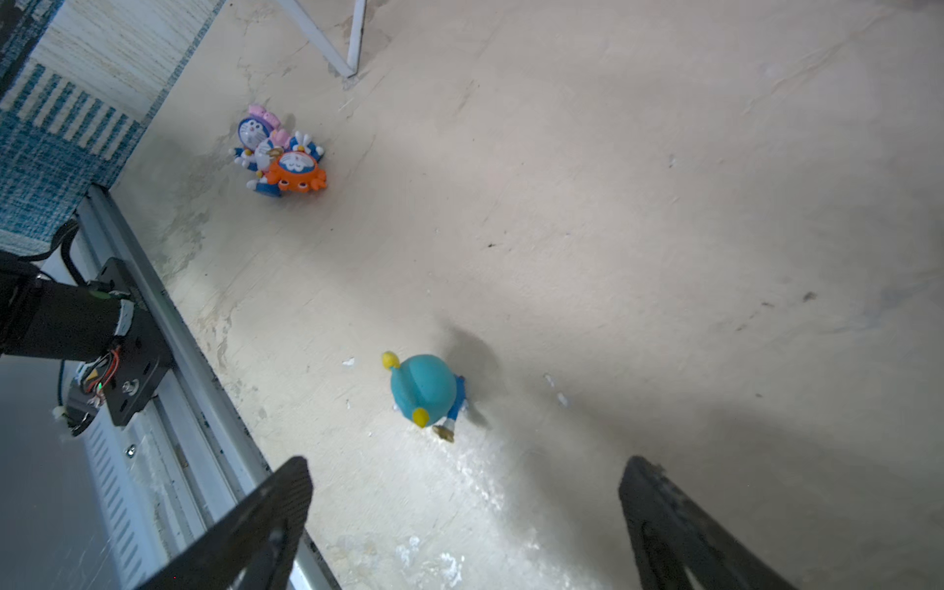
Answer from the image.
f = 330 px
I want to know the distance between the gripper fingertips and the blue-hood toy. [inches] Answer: approximately 1.8 in
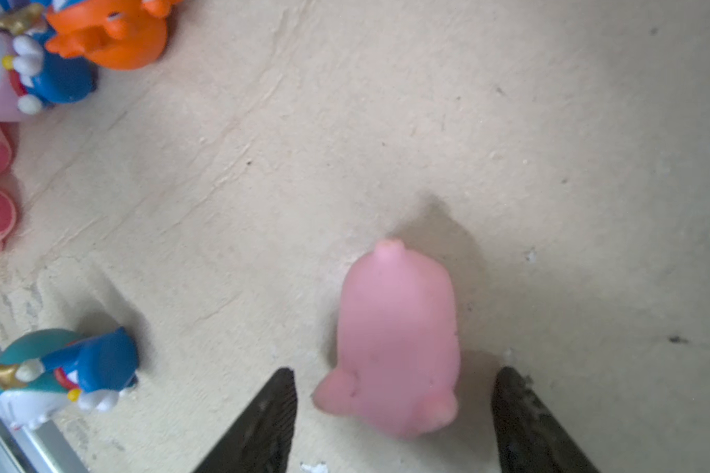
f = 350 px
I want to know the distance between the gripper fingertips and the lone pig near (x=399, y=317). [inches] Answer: approximately 1.0 in
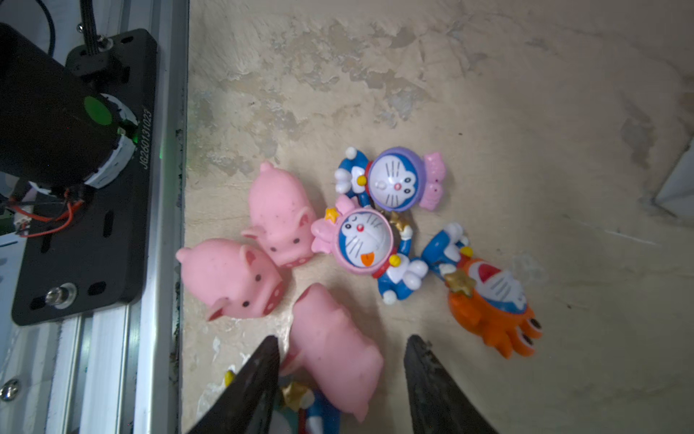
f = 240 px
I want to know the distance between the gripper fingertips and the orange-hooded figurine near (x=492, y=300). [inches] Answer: approximately 2.3 in
